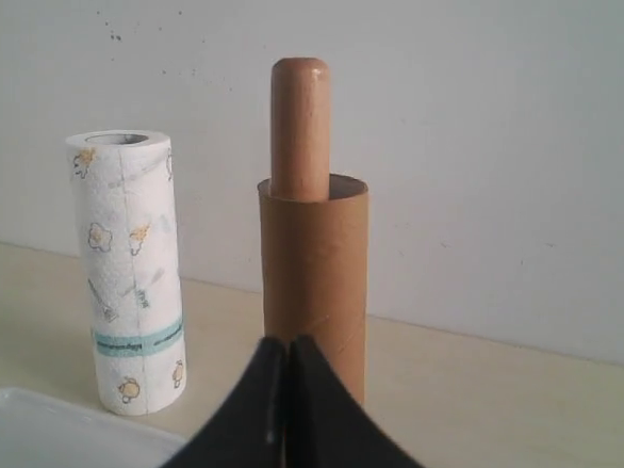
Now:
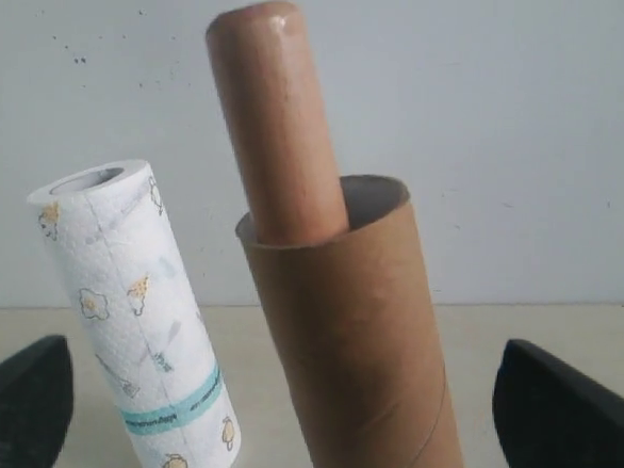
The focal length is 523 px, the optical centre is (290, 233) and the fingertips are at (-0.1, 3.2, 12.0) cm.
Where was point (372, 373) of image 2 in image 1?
[321, 292]
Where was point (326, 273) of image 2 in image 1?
[309, 220]
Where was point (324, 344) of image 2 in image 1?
[298, 265]
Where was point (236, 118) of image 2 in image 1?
[279, 118]
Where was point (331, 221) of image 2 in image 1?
[319, 192]
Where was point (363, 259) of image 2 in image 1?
[333, 218]
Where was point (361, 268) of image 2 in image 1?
[330, 223]
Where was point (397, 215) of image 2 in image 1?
[358, 199]
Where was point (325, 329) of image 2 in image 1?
[299, 256]
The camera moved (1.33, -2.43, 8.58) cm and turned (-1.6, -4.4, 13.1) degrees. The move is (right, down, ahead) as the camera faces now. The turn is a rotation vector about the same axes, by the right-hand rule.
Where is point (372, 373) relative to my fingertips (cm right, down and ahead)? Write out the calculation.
In image 1: (321, 292)
Lens distortion: small
Without the rotation = (321, 292) rotated by (1.6, 4.4, -13.1) degrees = (372, 265)
Disparity in y = 265 - 373 = -108 px
Pixels from centre = 265 - 233 = 32 px
Depth = (focal length * move down - pixels from centre * move ahead) / disparity = (523 * (-2.43) - 32 * 8.58) / (-108) = (-1270.89 - 274.56) / (-108) = -1545.45 / (-108) = 14.3 cm
Right of the camera = (x - centre x) * depth / focal length = (372 - 290) * 14.3 / 523 = 2.2 cm
Down from the camera = (y - centre y) * depth / focal length = (373 - 233) * 14.3 / 523 = 3.8 cm
From the fingertips = (right, down, depth) - fingertips = (2.2, 3.8, 14.3) - (-0.1, 3.2, 12.0) = (2.3, 0.6, 2.3) cm
Between the fingers? no
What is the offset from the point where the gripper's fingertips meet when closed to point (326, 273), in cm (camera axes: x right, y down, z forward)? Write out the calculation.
In image 1: (309, 220)
Lens distortion: small
Without the rotation = (309, 220) rotated by (1.6, 4.4, -13.1) degrees = (344, 197)
Disparity in y = 197 - 273 = -76 px
Pixels from centre = 197 - 233 = -36 px
Depth = (focal length * move down - pixels from centre * move ahead) / disparity = (523 * (-2.43) - (-36) * 8.58) / (-76) = (-1270.89 - (-308.88)) / (-76) = -962.01 / (-76) = 12.7 cm
Right of the camera = (x - centre x) * depth / focal length = (326 - 290) * 12.7 / 523 = 0.9 cm
Down from the camera = (y - centre y) * depth / focal length = (273 - 233) * 12.7 / 523 = 1.0 cm
From the fingertips = (right, down, depth) - fingertips = (0.9, 1.0, 12.7) - (-0.1, 3.2, 12.0) = (1.0, -2.2, 0.7) cm
Between the fingers? no
